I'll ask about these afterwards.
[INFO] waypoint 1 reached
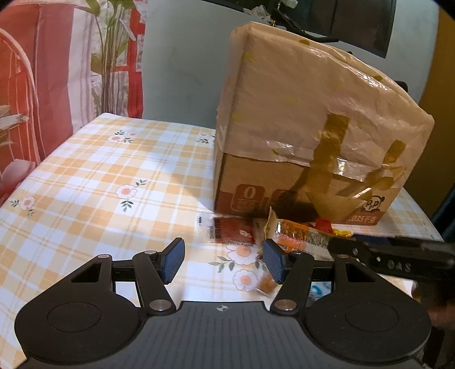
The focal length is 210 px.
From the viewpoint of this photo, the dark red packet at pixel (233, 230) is 25.1 centimetres away.
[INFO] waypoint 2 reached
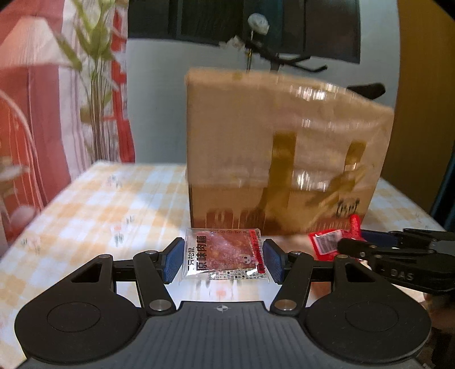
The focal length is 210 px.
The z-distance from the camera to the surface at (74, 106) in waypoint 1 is 39.4 centimetres.
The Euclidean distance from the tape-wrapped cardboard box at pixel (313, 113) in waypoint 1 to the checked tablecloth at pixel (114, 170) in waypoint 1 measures 28.9 centimetres.
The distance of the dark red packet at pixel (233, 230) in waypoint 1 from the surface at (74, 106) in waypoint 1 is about 47.2 centimetres.
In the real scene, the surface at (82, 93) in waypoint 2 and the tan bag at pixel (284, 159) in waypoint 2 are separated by 57.3 centimetres, point to point.
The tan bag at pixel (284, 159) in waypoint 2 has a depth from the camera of 24.2 centimetres.
